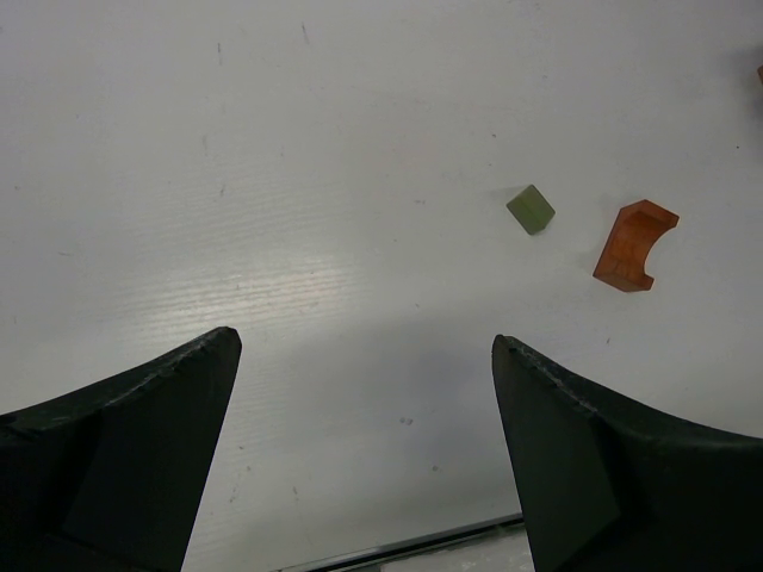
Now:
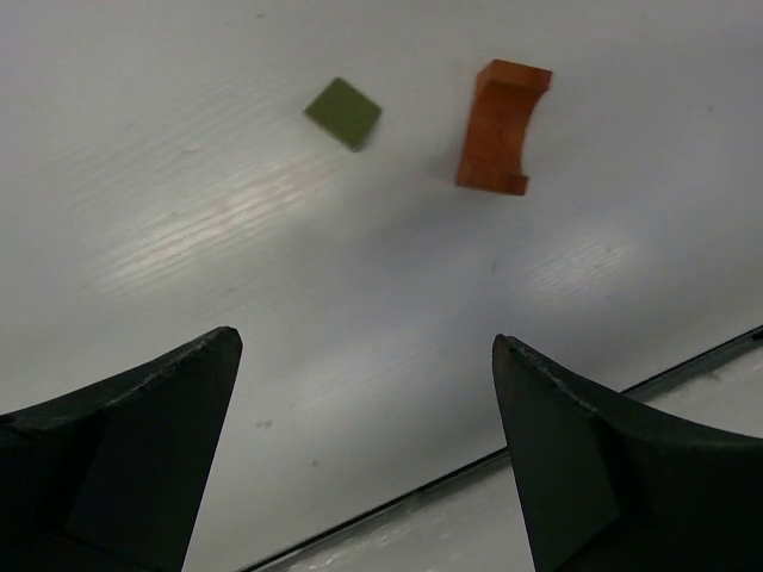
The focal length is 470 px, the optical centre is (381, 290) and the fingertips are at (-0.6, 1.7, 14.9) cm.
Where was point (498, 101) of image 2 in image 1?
[637, 226]
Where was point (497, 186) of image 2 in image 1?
[629, 278]
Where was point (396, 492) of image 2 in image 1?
[491, 516]
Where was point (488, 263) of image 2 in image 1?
[603, 337]
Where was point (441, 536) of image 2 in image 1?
[521, 566]
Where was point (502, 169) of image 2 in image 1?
[631, 269]
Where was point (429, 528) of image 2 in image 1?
[512, 557]
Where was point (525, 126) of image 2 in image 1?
[650, 247]
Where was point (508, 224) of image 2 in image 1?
[624, 312]
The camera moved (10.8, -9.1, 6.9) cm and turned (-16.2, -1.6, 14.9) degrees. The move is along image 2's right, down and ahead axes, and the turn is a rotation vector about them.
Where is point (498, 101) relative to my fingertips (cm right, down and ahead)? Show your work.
Match in image 1: (637, 226)
Lens distortion: small
Corrected for the turn = (637, 226) rotated by (16.2, 1.6, -14.9) degrees = (636, 3)
Parallax in x = 636 - 498 = 138 px
Pixels from centre = 636 - 381 = 255 px
Depth = (focal length * move right - pixels from centre * move ahead) / parallax = (470 * 10.8 - 255 * 6.9) / 138 = (5076 - 1759.5) / 138 = 3316.5 / 138 = 24.0 cm
Right of the camera = (x - centre x) * depth / focal length = (498 - 381) * 24.0 / 470 = 6.0 cm
Down from the camera = (y - centre y) * depth / focal length = (101 - 290) * 24.0 / 470 = -9.7 cm
From the fingertips = (right, down, depth) - fingertips = (6.0, -9.7, 24.0) - (-0.6, 1.7, 14.9) = (6.6, -11.4, 9.1) cm
Would the fingertips close on that exact spot? no
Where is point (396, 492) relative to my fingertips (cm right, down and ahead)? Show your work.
Match in image 1: (491, 516)
Lens distortion: small
Corrected for the turn = (491, 516) rotated by (16.2, 1.6, -14.9) degrees = (530, 337)
Parallax in y = 337 - 492 = -155 px
Pixels from centre = 337 - 290 = 47 px
Depth = (focal length * move down - pixels from centre * move ahead) / parallax = (470 * (-9.1) - 47 * 6.9) / (-155) = (-4277 - 324.3) / (-155) = -4601.3 / (-155) = 29.7 cm
Right of the camera = (x - centre x) * depth / focal length = (396 - 381) * 29.7 / 470 = 0.9 cm
Down from the camera = (y - centre y) * depth / focal length = (492 - 290) * 29.7 / 470 = 12.8 cm
From the fingertips = (right, down, depth) - fingertips = (0.9, 12.8, 29.7) - (-0.6, 1.7, 14.9) = (1.5, 11.1, 14.8) cm
Would the fingertips close on that exact spot? no
